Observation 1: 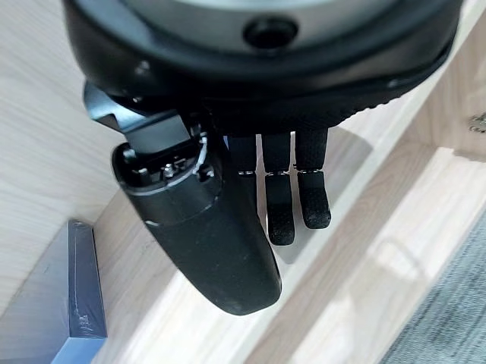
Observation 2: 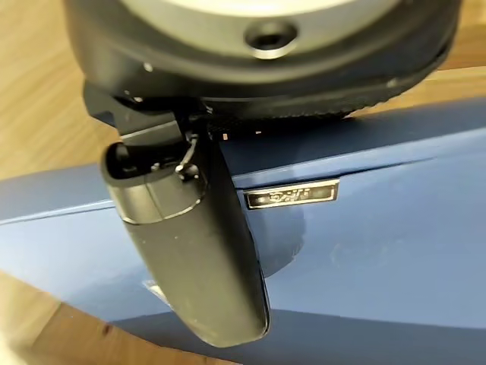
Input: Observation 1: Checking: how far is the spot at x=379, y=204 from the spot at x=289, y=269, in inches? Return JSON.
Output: {"estimate_in": 15.8}
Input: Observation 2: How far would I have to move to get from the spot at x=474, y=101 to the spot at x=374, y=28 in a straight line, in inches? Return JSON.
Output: {"estimate_in": 2.4}
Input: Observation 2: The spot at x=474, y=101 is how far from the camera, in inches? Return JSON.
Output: {"estimate_in": 2.9}
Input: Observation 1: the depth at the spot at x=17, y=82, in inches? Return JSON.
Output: {"estimate_in": 10.5}
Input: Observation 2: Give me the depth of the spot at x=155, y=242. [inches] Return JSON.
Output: {"estimate_in": 2.6}
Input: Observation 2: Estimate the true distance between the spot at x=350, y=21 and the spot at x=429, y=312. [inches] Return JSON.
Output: {"estimate_in": 6.3}
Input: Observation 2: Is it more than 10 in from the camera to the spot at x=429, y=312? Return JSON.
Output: {"estimate": false}
